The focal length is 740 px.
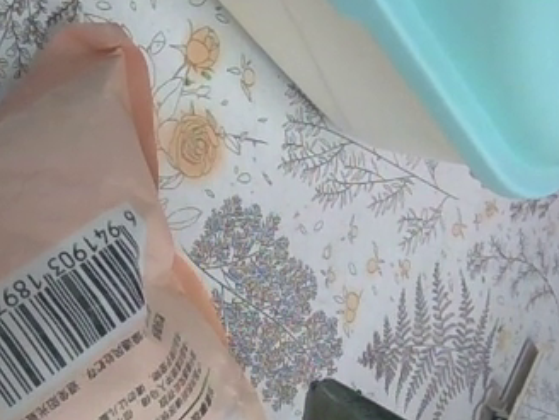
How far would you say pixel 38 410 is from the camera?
0.180 metres

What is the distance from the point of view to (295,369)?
0.377m

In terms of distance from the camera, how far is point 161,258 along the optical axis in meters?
0.220

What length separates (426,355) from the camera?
47.2cm

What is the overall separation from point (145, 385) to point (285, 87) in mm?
189

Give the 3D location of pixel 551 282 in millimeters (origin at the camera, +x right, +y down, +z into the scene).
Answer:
(197, 57, 600)

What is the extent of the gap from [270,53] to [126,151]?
0.125m

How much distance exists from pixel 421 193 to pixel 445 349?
4.14 inches

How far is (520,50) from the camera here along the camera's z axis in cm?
26.9

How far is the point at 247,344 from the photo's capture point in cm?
34.7

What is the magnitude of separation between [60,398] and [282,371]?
19.4 centimetres

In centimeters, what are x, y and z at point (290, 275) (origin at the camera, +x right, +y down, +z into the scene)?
(0.4, 3.2, 36.8)

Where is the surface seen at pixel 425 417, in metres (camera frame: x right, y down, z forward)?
(0.089, 0.130, 0.478)

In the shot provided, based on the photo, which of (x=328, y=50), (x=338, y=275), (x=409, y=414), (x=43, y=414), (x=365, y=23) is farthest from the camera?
(x=409, y=414)

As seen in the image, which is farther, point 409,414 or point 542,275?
point 542,275

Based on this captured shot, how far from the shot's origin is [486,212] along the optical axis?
0.512m

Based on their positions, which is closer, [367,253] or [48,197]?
[48,197]

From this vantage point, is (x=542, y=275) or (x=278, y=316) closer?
(x=278, y=316)

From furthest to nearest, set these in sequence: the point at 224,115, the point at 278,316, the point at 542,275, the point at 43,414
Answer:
1. the point at 542,275
2. the point at 278,316
3. the point at 224,115
4. the point at 43,414

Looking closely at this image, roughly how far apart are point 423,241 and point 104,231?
284mm

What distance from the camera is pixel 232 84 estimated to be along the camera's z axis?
32.9cm

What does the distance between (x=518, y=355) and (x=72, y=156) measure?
0.443m

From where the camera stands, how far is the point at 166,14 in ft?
0.980
